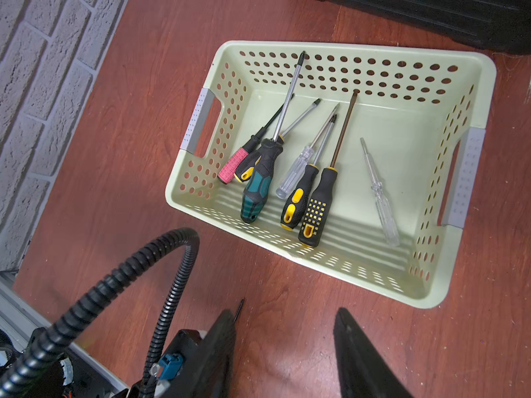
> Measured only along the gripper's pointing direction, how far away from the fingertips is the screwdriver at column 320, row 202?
6.8 in in the pointing direction.
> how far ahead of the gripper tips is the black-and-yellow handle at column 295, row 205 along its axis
7.1 in or so.
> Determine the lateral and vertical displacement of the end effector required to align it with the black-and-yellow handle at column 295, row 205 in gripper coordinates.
To center the black-and-yellow handle at column 295, row 205 on the tool axis, the gripper moves 0.3 in to the right and 1.8 in down.
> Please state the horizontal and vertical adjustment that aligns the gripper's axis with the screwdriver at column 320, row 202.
The in-plane displacement from the gripper axis to the screwdriver at column 320, row 202 amounts to 1.4 in to the right and 1.4 in down.
